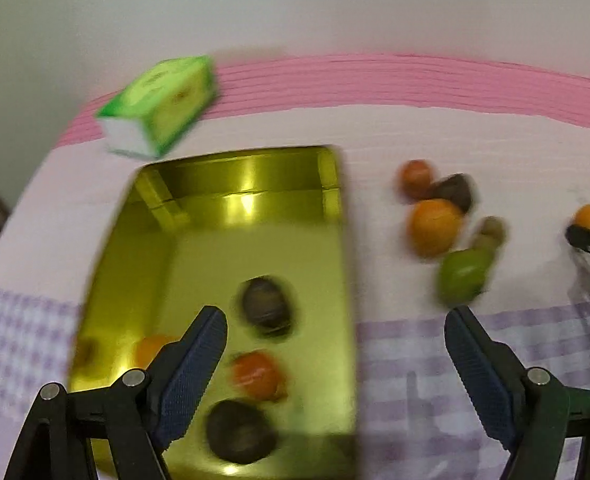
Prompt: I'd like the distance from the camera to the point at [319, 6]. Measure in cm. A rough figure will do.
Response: 37

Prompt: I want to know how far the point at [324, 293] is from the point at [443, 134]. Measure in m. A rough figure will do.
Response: 0.21

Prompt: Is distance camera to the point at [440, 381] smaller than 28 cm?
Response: Yes.

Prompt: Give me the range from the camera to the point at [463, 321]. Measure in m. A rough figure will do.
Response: 0.09

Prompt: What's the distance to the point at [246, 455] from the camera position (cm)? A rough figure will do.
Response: 15

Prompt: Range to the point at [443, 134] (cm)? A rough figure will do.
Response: 30

